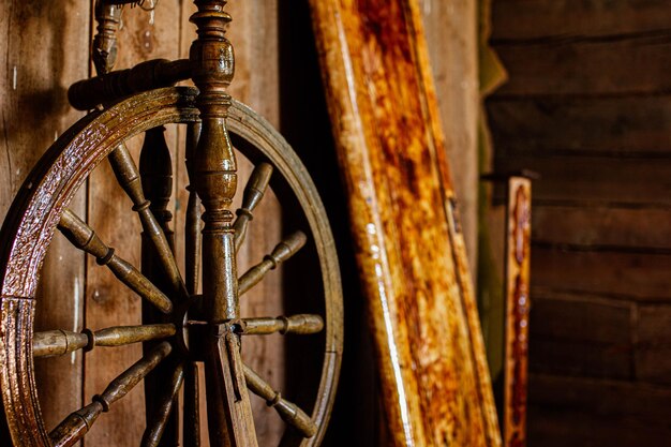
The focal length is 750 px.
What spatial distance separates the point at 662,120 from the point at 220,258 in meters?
2.01

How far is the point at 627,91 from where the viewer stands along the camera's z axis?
2.65 meters

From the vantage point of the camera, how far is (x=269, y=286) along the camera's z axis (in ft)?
6.06

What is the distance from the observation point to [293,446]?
4.45 feet

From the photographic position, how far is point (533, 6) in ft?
9.17

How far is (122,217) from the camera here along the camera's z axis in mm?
1434

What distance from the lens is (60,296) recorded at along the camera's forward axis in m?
1.32

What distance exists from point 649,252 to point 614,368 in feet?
1.40

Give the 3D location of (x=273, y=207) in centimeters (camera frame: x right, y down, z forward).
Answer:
(-15, -4, 185)

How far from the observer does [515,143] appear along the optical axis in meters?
2.83

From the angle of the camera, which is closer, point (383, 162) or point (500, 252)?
point (383, 162)

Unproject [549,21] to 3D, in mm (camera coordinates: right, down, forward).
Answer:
(787, -742, 2770)

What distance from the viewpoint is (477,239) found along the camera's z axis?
2898mm

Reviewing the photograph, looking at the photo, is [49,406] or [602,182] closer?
[49,406]

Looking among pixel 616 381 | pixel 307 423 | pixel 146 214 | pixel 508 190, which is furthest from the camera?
pixel 616 381

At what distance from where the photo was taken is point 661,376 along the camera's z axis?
8.50 ft

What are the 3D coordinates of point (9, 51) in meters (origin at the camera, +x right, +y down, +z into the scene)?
(-0.53, -0.28, 1.21)

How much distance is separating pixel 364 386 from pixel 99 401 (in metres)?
1.13

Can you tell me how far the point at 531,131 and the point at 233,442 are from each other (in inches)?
78.7

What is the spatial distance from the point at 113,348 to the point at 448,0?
182 cm

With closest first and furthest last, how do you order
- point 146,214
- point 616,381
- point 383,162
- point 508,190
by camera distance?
1. point 146,214
2. point 383,162
3. point 508,190
4. point 616,381

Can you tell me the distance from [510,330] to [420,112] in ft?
2.39

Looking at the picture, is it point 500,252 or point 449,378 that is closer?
point 449,378
